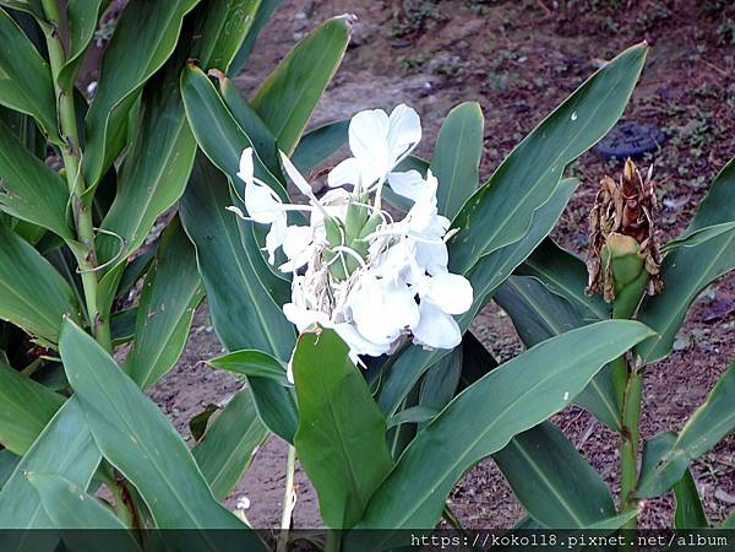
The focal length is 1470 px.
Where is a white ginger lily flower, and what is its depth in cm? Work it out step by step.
Pixel: (368, 250)
Edge pixels: (350, 123), (404, 341)
Span in the image = sqrt((404 - 350)^2 + (341 - 123)^2) = 225 px
Physical span: about 17.7 cm
Distance from the camera = focal length * physical span / span in the image = 1470 * 17.7 / 225 = 115.6 cm
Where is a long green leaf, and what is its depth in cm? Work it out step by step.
Pixel: (493, 421)
Edge pixels: (358, 526), (627, 320)
Span in the image = sqrt((627 - 358)^2 + (526 - 320)^2) = 339 px
Physical span: about 27.5 cm
Distance from the camera = focal length * physical span / span in the image = 1470 * 27.5 / 339 = 119.2 cm
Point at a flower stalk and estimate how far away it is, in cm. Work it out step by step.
Pixel: (624, 288)
Edge pixels: (627, 160), (627, 528)
Span in the image = 528 - 160 = 368 px
Physical span: about 32.3 cm
Distance from the camera = focal length * physical span / span in the image = 1470 * 32.3 / 368 = 129.0 cm
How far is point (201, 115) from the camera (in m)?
1.394
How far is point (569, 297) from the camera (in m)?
1.400
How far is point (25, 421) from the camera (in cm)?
144.0
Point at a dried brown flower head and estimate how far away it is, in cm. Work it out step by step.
Pixel: (622, 233)
Edge pixels: (611, 301), (631, 160)
Span in the image = sqrt((631 - 611)^2 + (301 - 160)^2) = 142 px
Physical span: about 12.4 cm
Distance from the camera = focal length * physical span / span in the image = 1470 * 12.4 / 142 = 128.4 cm
